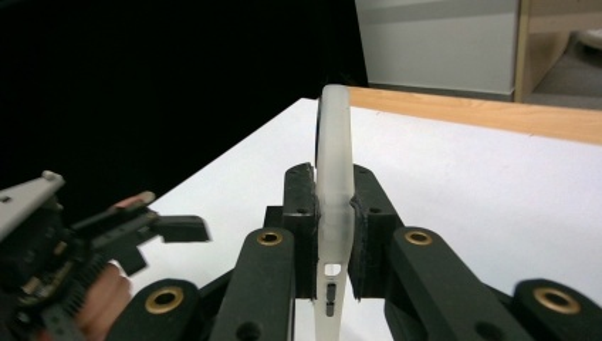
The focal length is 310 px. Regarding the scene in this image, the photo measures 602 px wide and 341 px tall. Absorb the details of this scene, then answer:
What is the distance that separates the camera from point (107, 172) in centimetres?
104.8

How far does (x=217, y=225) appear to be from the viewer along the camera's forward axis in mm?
405

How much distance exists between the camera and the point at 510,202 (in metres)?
0.287

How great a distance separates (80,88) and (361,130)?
2.976ft

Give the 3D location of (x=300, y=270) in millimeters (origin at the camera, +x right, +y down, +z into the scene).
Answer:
(0, 27, 81)

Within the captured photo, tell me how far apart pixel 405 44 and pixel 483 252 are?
1.485m

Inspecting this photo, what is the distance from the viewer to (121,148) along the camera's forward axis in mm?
1052

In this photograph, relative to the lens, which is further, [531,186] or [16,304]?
[531,186]

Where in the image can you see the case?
[334, 135]

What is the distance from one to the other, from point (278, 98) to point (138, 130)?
0.647m

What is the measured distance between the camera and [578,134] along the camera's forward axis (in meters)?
0.351

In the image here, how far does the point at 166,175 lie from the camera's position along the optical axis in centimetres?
119.0

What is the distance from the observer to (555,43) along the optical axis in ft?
4.641

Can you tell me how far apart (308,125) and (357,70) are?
112.6cm

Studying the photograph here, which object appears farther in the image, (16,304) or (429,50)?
(429,50)

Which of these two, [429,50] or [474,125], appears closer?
[474,125]

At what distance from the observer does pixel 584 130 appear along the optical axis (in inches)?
13.85

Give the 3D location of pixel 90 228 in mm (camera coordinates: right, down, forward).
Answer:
(-154, 43, 225)
